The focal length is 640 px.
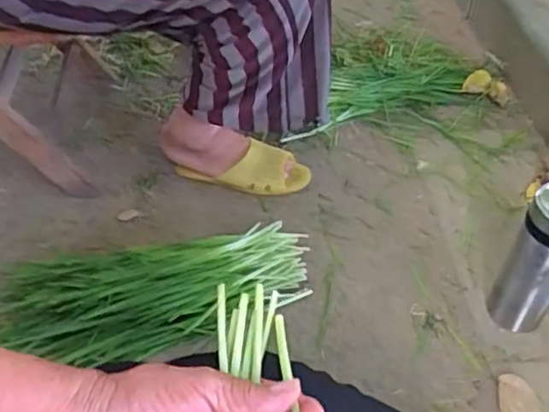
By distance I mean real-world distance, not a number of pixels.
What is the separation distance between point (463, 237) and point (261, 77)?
42.3 centimetres

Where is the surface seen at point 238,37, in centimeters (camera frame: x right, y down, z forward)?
(-4.8, -22.7, 86.1)

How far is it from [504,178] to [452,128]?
161 mm

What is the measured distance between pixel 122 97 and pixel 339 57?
45.1cm

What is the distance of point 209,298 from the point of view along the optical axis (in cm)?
92.2

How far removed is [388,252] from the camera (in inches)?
41.38

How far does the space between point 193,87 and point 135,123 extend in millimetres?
302

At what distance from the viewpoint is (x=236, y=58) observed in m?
0.887

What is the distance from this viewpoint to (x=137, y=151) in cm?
117.7

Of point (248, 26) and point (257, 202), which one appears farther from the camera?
point (257, 202)

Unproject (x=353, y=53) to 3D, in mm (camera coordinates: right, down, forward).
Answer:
(167, -322, 1343)

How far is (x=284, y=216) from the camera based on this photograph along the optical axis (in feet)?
3.591

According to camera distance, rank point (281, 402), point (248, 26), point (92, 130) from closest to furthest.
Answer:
point (281, 402) → point (248, 26) → point (92, 130)

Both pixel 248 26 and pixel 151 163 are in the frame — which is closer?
pixel 248 26

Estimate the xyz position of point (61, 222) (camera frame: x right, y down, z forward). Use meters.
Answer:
(-0.348, 0.026, 1.062)

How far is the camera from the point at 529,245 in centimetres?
86.7

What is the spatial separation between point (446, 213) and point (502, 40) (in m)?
0.549

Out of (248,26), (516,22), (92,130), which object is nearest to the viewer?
(248,26)

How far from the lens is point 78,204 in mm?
1078

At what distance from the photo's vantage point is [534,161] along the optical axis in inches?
47.20

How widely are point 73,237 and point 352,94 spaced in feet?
1.961

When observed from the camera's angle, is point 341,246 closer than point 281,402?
No

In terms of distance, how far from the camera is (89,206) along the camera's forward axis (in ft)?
3.542
